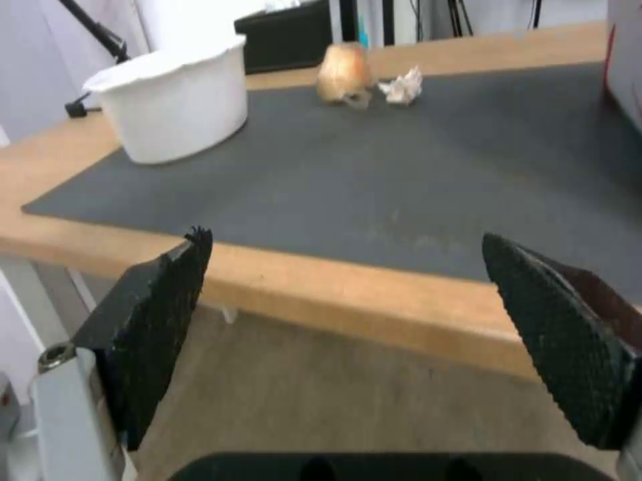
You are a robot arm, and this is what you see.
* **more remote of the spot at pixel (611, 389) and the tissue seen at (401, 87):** the tissue seen at (401, 87)
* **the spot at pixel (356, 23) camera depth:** 38 in
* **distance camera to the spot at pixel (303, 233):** 11 in
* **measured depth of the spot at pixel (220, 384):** 43 in
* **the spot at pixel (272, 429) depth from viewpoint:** 38 in
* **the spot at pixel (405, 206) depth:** 11 in
